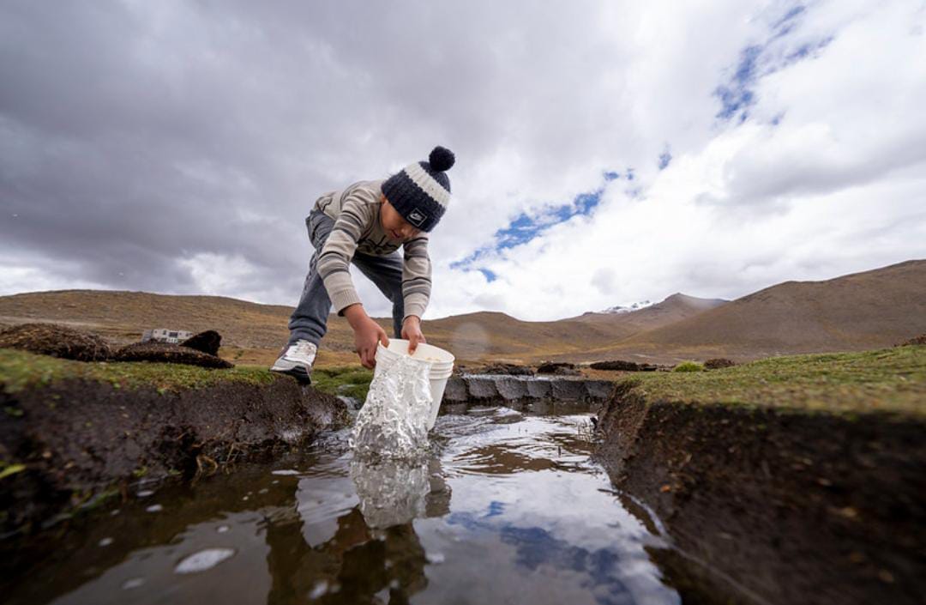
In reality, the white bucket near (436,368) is 0.23 metres wide.
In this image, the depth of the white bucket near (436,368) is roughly 1.35 metres.
